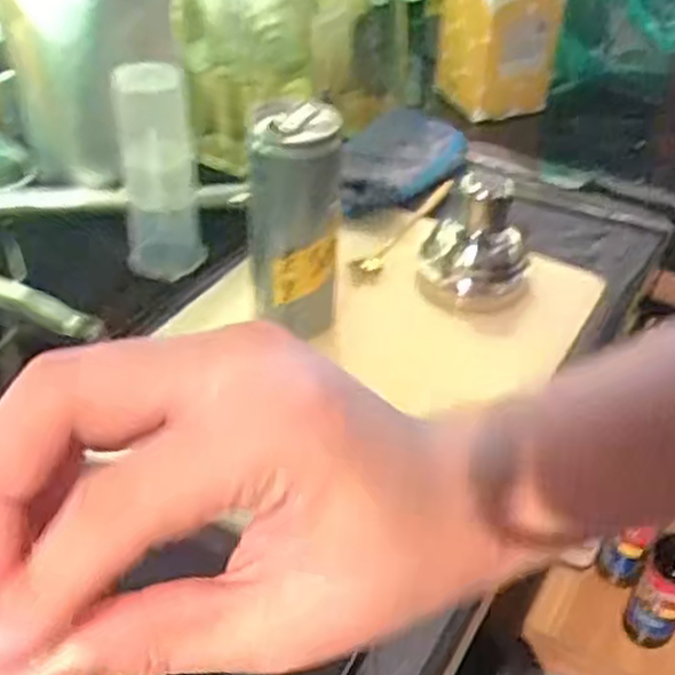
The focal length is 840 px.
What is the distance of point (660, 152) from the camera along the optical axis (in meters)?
0.89

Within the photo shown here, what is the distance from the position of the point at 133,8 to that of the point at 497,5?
36.1cm

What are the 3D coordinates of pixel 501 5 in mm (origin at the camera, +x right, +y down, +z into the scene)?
(156, -310, 817)

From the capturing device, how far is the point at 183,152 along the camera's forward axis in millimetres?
603

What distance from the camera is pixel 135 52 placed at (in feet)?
2.09

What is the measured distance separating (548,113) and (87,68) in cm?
47.9

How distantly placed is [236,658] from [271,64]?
660 millimetres

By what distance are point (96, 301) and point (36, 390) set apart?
0.47m

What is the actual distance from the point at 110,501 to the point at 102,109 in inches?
21.18

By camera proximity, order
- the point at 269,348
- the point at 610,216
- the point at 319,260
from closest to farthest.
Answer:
the point at 269,348 < the point at 319,260 < the point at 610,216

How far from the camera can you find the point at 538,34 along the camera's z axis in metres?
0.84

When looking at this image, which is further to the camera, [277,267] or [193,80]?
[193,80]

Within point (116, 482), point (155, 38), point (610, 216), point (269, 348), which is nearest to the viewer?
point (116, 482)

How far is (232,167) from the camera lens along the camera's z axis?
78.0cm

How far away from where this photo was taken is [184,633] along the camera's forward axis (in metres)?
0.19

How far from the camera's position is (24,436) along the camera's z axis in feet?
0.59

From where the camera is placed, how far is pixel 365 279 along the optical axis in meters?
0.65

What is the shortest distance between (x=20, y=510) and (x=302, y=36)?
2.253 feet

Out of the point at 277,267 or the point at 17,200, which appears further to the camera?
the point at 17,200

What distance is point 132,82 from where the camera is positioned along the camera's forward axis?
22.57 inches

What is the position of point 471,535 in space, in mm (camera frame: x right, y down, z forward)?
(35, 52, 213)

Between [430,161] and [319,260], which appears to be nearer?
[319,260]

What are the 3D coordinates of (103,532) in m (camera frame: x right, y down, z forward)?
(-0.047, 0.039, 0.170)
